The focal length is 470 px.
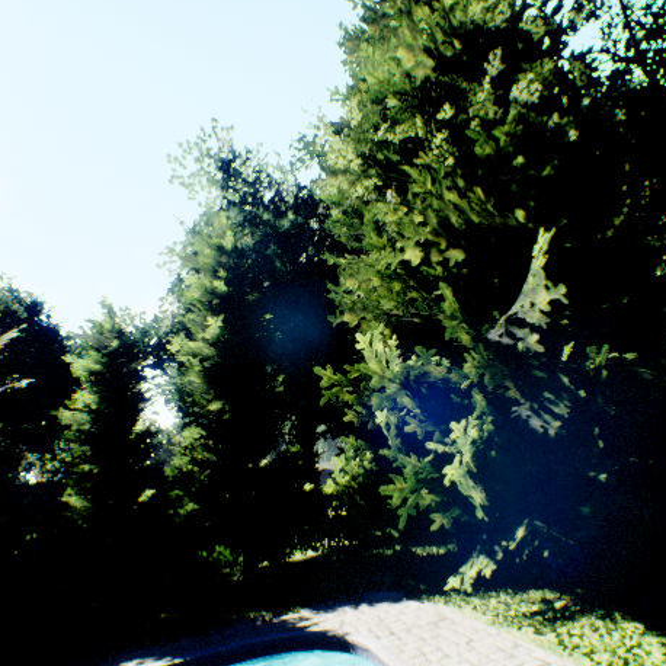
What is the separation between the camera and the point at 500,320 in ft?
41.3

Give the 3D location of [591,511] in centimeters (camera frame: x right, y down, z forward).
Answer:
(1169, 809, 2015)

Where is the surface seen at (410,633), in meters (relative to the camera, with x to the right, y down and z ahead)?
(1.81, 6.94, 10.23)

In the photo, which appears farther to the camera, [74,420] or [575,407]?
[74,420]

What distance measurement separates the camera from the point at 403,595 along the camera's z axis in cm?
1331

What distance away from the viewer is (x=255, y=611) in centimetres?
1368

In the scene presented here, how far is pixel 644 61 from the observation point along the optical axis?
1255 centimetres

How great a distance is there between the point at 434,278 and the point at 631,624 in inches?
421

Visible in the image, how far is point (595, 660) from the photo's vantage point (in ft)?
24.7

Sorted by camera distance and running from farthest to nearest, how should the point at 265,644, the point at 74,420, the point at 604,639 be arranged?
1. the point at 74,420
2. the point at 265,644
3. the point at 604,639

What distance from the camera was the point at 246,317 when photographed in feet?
70.5

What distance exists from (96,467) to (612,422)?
18.4 meters

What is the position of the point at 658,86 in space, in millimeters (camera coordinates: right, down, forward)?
(9355, -7023, 13563)

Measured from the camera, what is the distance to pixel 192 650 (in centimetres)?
1121

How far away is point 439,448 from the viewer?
11.7m

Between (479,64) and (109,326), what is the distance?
1720cm

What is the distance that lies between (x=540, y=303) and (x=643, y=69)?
26.4 feet

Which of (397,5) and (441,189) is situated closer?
(441,189)

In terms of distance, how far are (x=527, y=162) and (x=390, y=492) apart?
33.0ft

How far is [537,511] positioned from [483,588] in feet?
10.8

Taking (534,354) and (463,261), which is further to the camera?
(463,261)

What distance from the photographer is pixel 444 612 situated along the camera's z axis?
11.3 m

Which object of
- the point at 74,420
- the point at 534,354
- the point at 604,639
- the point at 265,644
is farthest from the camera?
the point at 74,420
